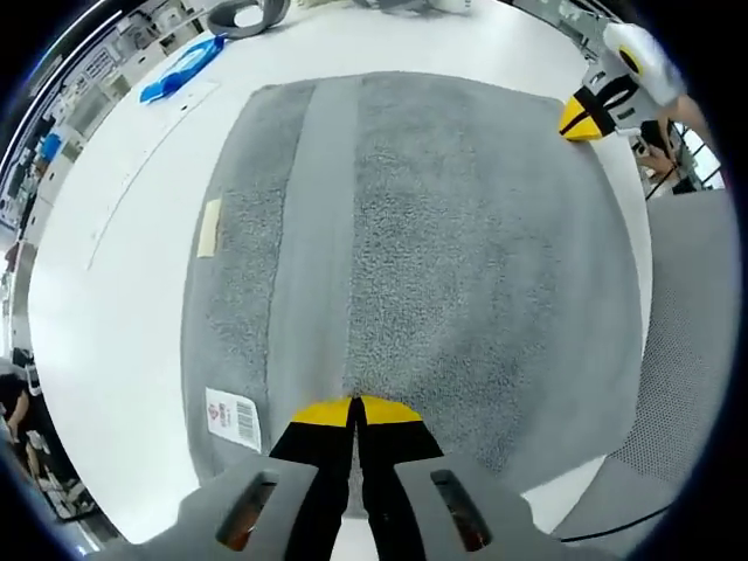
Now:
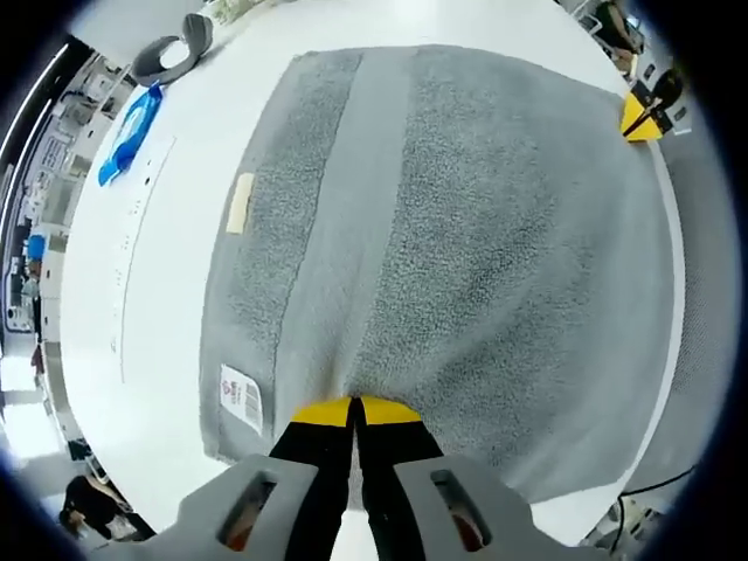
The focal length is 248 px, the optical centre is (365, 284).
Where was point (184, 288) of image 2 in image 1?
[178, 193]
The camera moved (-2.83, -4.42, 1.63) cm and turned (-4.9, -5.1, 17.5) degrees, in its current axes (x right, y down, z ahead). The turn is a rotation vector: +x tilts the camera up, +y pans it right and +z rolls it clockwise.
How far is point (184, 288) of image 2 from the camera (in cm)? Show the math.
Same point in image 1: (178, 193)
Lens distortion: too large to triangulate
Depth ≈ 14.9 cm
